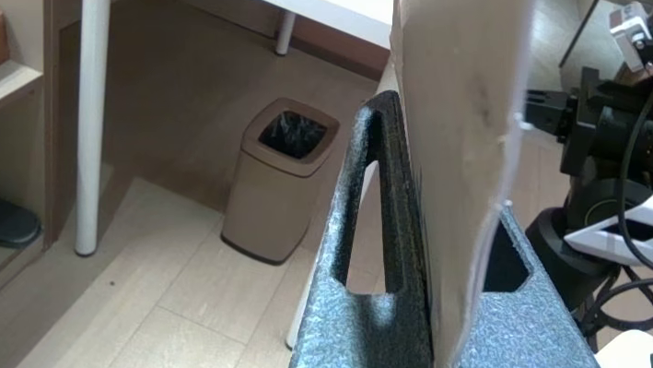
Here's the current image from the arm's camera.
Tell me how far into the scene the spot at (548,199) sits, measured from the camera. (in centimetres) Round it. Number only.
180
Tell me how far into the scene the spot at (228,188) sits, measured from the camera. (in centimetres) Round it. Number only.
147
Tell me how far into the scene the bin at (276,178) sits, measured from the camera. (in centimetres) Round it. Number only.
118
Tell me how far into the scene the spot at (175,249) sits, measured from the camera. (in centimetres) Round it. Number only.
129
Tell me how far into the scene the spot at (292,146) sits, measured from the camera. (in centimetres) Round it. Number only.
126
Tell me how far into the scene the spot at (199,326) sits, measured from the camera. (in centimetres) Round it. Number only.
117
